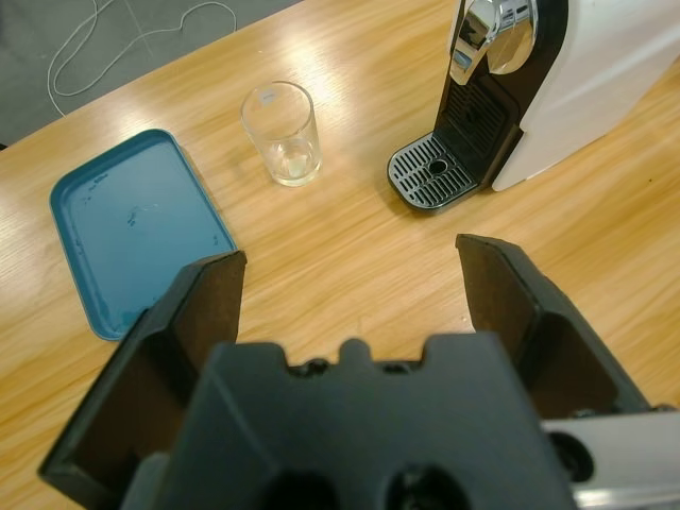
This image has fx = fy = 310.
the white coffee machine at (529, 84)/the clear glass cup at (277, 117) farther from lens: the clear glass cup
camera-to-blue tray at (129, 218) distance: 38 centimetres
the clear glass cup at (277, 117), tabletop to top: 8 centimetres
